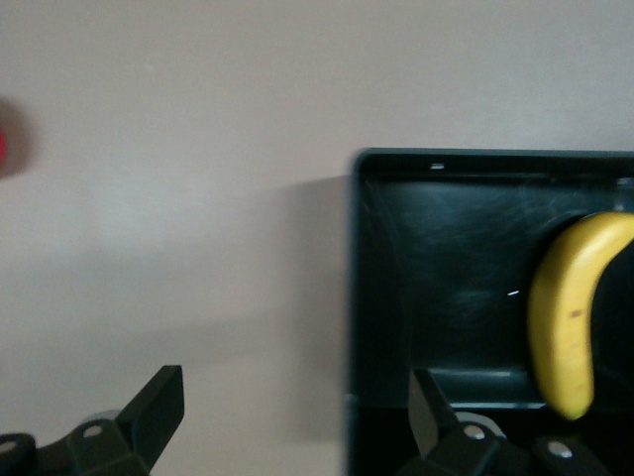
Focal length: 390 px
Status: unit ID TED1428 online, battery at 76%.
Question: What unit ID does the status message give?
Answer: TED1428

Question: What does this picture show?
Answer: A yellow banana lies in a black tray on a pale surface, with dark gripper fingers at the bottom and a bit of something red at the left edge.

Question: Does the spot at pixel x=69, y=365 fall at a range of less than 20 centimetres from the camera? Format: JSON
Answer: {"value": false}

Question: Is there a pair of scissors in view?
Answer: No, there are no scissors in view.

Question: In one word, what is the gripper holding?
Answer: Nothing

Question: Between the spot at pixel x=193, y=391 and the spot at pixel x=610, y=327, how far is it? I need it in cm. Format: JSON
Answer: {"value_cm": 39.7}

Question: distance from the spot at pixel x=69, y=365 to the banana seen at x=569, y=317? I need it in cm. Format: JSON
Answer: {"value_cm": 45.2}

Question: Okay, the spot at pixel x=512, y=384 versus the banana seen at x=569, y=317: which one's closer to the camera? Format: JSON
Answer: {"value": "banana seen at x=569, y=317"}

